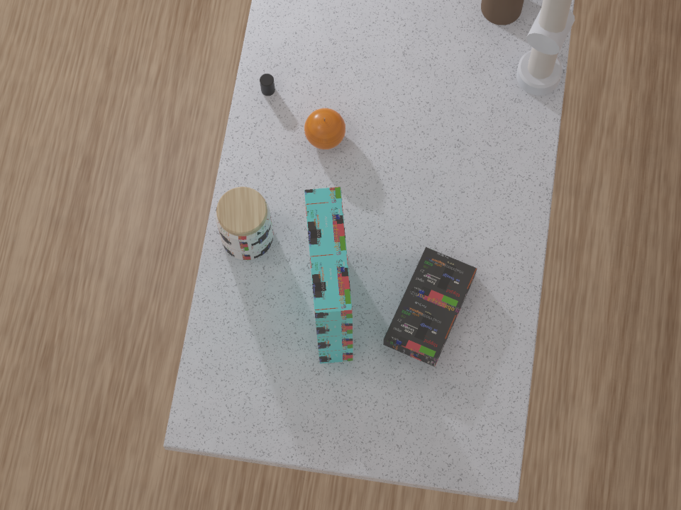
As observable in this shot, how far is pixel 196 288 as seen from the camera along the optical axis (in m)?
2.299

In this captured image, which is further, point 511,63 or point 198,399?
point 511,63

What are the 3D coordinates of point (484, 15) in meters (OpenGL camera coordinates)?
(0.250, 0.417, -2.457)

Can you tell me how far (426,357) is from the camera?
87.40 inches

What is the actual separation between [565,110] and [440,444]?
4.626ft

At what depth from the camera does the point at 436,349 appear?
2223mm

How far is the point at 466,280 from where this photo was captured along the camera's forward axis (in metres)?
2.261

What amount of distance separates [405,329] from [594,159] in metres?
1.279

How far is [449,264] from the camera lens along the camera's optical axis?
2.270m

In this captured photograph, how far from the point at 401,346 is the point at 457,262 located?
6.59 inches

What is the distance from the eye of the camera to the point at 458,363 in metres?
2.252

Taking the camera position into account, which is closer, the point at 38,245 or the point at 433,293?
the point at 433,293

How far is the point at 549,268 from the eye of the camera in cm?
326.9

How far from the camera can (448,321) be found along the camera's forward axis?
2238 millimetres

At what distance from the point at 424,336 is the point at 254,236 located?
0.312 metres

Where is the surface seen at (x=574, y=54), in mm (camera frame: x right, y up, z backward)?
(572, 490, -3452)

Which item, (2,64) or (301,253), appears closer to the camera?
(301,253)
